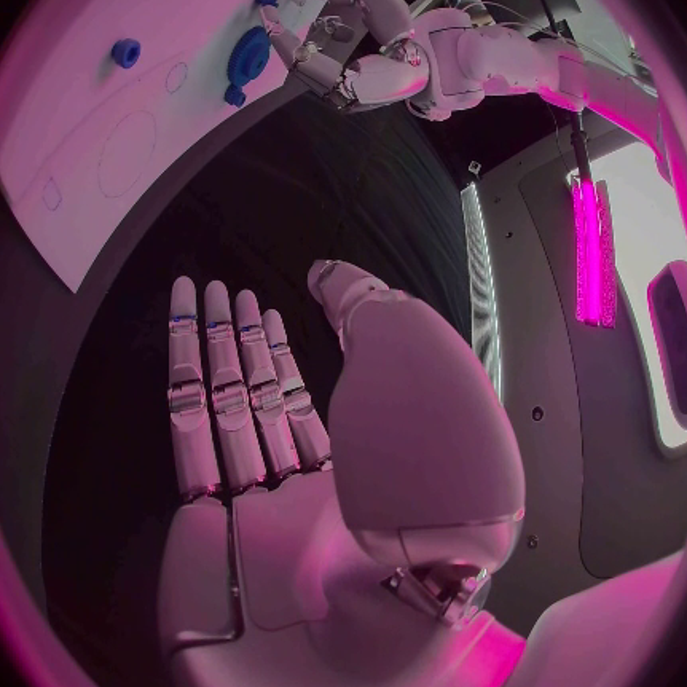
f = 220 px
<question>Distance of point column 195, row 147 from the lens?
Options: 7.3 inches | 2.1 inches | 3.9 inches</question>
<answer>7.3 inches</answer>
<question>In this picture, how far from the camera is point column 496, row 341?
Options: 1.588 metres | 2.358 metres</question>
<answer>1.588 metres</answer>
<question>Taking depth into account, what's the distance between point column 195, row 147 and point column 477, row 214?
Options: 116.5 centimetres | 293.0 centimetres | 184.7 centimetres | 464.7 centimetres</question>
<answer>293.0 centimetres</answer>
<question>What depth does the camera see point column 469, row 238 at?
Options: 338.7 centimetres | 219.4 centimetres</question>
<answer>219.4 centimetres</answer>
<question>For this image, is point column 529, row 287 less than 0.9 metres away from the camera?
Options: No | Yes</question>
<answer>No</answer>
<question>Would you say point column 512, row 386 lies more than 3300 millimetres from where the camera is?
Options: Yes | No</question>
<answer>No</answer>
